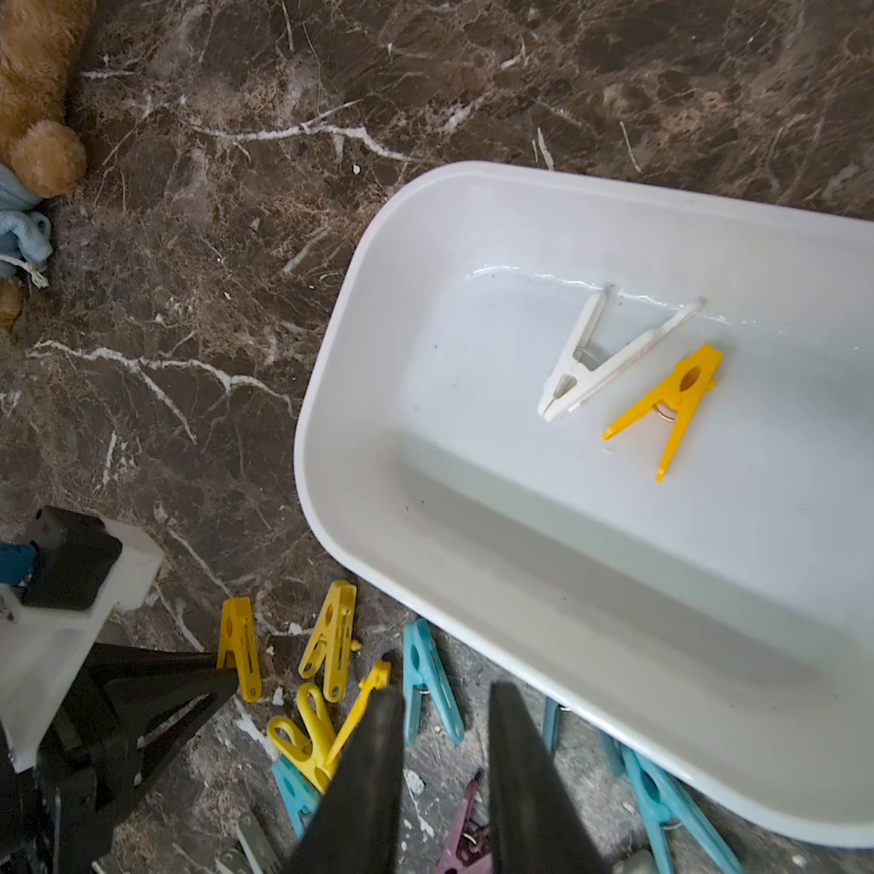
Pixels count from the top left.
Lining the jaws up with the white clothespin at (581, 371) requires a translation of 6.0 cm right and 1.4 cm up.
In the gripper's forward direction, the gap from the tips to the white clothespin at (581, 371) measures 14.5 cm.
With the gripper as reference, the box at (336, 424) sits to the left.
The box at (336, 424) lies ahead of the gripper tips, along the gripper axis, by 14.6 cm.
